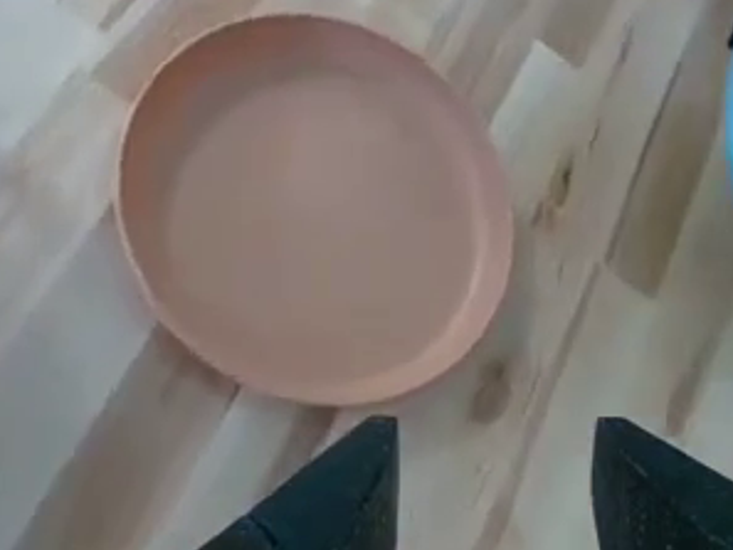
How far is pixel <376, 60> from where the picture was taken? 40.9 centimetres, roughly.
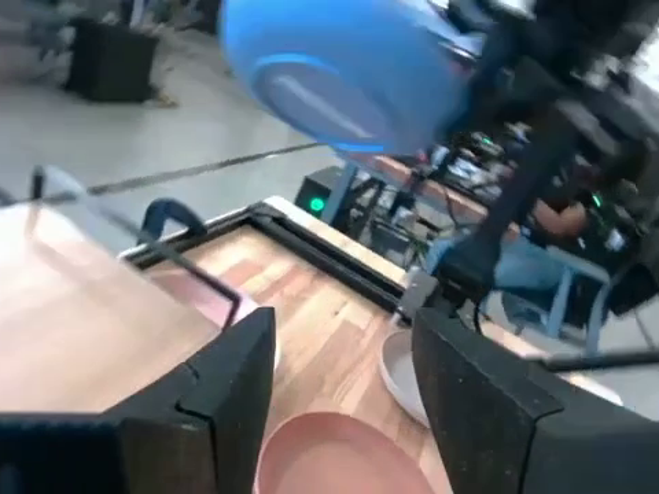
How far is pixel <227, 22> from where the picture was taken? 30.4 centimetres, roughly.
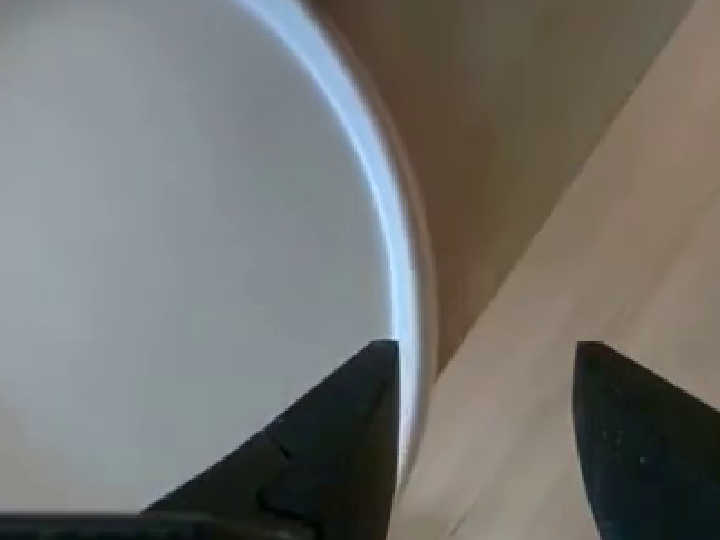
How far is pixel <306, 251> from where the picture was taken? 15.7 centimetres, roughly.
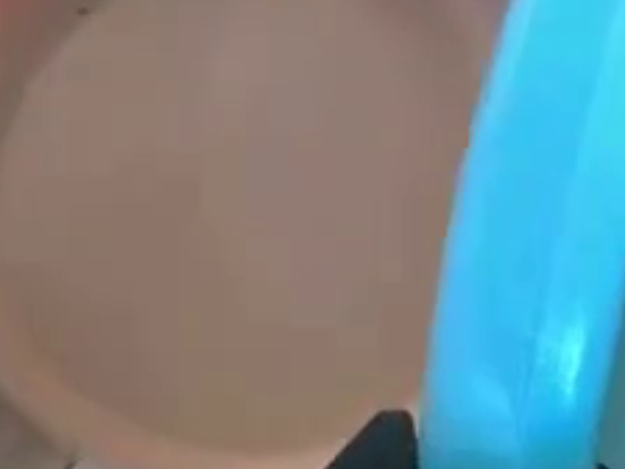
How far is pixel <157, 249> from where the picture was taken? 25.4 centimetres, roughly.
